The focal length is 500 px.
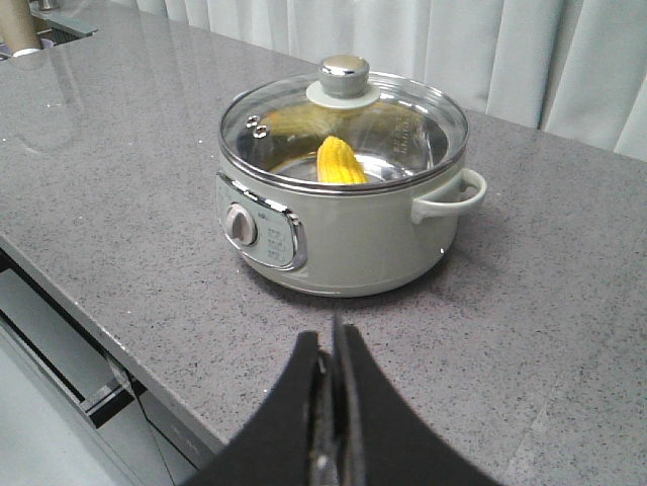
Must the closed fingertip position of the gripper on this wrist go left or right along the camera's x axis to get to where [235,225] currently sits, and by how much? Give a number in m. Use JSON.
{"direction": "left", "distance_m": 0.080}

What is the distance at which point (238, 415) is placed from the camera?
1.279 ft

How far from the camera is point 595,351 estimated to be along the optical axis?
0.432 meters

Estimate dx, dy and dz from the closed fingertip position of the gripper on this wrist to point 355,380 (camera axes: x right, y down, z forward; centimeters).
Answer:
(0.3, -0.5, -2.8)

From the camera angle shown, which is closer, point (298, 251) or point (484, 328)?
point (298, 251)

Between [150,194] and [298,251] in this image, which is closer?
[298,251]

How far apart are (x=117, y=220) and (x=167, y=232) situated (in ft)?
0.227

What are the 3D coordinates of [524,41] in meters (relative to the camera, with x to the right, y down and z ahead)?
(0.283, -0.264, 0.698)

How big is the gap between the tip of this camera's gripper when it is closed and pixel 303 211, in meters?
0.292

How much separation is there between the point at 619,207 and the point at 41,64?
3.413 ft

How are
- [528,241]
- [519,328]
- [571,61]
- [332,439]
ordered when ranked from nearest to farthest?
[332,439], [519,328], [528,241], [571,61]

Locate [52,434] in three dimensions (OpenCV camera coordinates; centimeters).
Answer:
(-65.3, 49.5, 122.2)

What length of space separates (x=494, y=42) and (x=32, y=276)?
0.678m

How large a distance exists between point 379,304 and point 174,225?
10.33 inches

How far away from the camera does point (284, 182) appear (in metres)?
0.401

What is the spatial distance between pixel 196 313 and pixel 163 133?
38.9 cm

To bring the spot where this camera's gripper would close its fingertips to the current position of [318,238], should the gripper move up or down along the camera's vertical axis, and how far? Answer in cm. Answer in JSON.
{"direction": "up", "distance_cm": 2.6}

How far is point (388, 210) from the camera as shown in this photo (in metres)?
0.402

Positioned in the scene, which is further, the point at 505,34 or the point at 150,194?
the point at 505,34

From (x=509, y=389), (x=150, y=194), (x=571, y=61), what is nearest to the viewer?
(x=509, y=389)

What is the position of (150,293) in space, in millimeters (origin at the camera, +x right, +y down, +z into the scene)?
(-169, 61, 496)

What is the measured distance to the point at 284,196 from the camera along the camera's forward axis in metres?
0.405

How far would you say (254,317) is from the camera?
1.537 feet

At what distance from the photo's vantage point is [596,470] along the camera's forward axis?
35.1 centimetres

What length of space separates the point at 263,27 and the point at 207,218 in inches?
23.72

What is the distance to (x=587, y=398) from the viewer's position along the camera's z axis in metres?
0.396

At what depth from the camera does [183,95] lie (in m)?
0.874
